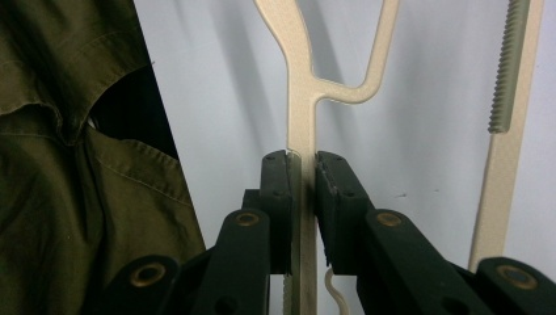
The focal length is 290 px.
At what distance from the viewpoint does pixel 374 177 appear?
160mm

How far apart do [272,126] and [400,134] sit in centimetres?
7.2

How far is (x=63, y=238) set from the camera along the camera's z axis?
0.208 meters

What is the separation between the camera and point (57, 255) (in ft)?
0.681

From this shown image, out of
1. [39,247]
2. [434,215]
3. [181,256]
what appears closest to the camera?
[434,215]

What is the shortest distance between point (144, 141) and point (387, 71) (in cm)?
19.2

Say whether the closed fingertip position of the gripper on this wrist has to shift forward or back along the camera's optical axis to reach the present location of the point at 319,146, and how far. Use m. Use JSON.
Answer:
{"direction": "forward", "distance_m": 0.051}

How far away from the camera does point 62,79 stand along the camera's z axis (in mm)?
207

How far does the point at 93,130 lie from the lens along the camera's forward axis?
215 mm

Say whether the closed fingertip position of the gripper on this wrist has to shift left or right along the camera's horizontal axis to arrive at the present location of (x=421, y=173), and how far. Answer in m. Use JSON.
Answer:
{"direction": "right", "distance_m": 0.071}

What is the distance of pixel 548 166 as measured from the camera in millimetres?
149

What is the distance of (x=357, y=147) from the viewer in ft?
0.528

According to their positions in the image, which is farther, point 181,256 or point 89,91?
point 181,256

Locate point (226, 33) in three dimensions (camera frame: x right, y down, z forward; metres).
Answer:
(-0.031, -0.074, 0.170)

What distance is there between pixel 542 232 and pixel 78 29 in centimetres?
32.3

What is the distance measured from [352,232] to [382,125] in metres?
0.103

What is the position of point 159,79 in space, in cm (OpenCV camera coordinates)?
(-7.4, -4.8, 17.7)

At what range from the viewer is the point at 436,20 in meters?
0.155

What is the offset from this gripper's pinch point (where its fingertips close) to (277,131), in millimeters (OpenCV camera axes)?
(-9, -21, 54)

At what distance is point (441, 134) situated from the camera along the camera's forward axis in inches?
6.12

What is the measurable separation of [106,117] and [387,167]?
21.0 cm

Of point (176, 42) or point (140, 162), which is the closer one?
point (176, 42)

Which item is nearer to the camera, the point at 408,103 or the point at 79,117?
the point at 408,103

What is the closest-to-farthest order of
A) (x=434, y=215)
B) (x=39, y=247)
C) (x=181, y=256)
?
(x=434, y=215) → (x=39, y=247) → (x=181, y=256)

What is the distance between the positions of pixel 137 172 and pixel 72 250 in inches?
2.84

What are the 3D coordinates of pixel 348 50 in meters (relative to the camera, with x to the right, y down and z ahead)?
(0.040, -0.060, 0.161)

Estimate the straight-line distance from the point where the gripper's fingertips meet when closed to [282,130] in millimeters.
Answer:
58
